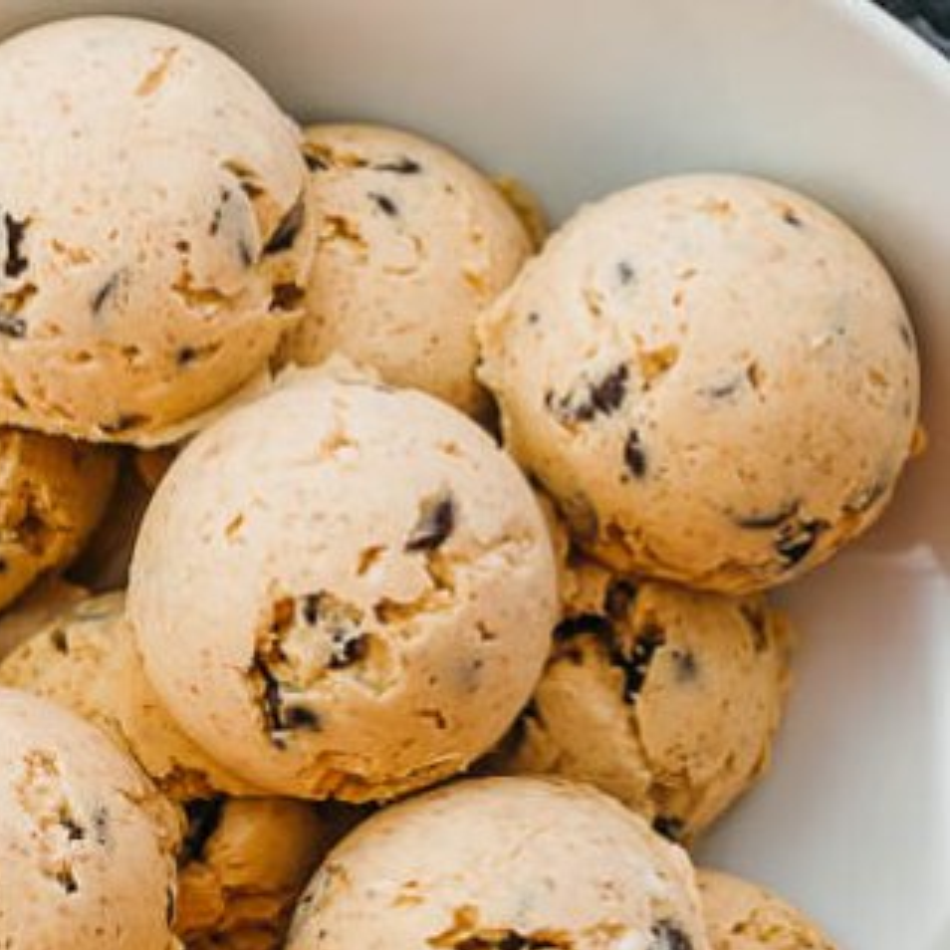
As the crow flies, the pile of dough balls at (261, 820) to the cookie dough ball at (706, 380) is 0.059m.
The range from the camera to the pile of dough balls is 0.355m.
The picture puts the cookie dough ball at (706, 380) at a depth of 0.339m.
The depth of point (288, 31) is 0.359m.
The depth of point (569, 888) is 0.334m.
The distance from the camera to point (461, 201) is 0.359m.
